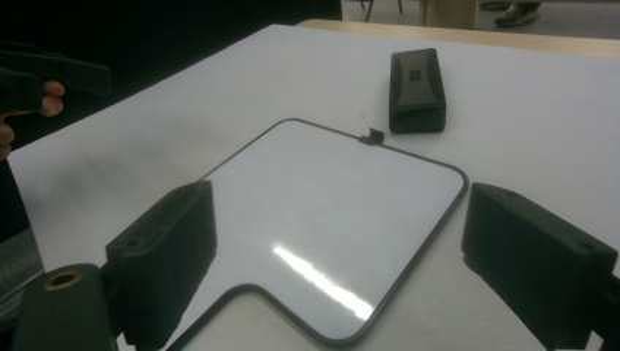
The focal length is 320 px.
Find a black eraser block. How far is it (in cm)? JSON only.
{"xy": [416, 84], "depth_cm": 30.5}
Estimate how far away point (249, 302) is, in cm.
19.8
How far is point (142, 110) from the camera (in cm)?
45.3
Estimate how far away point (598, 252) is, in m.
0.062
